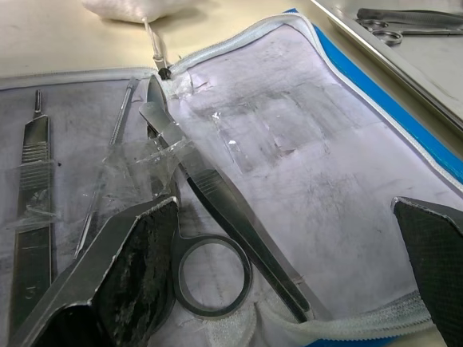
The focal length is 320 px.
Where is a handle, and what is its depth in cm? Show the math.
Position in the image: (184, 246)
Endpoints: (205, 317), (215, 235)
Span in the image = sqrt((215 - 205)**2 + (317 - 235)**2) = 83 px
Physical span ~ 2.6 cm
Depth = focal length * physical span / span in the image = 320 * 2.6 / 83 = 10.0 cm
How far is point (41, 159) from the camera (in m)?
0.112
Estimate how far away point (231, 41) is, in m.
0.170
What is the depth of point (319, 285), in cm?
9.3
